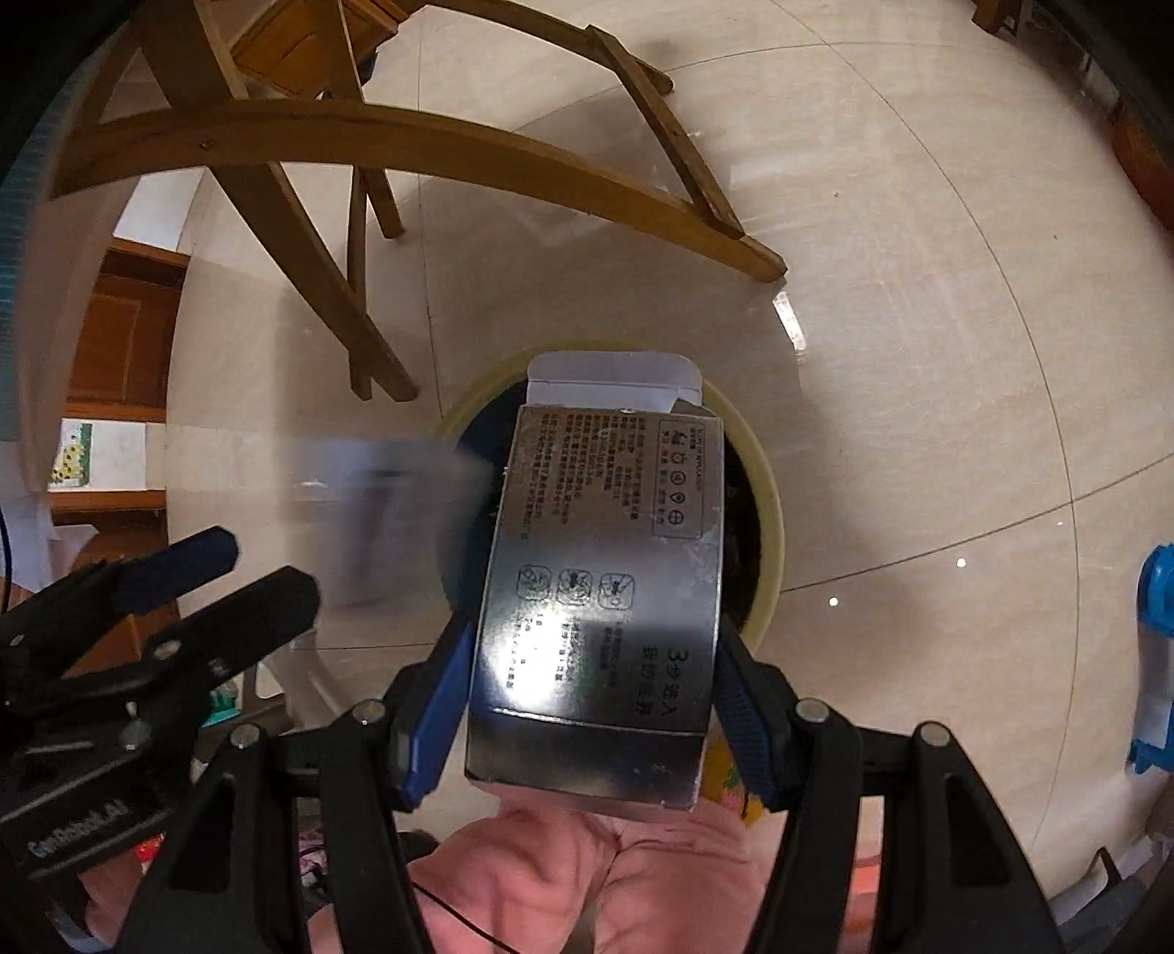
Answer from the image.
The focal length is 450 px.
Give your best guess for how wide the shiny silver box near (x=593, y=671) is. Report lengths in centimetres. around 5.8 centimetres
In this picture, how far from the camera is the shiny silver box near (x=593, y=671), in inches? around 4.0 inches
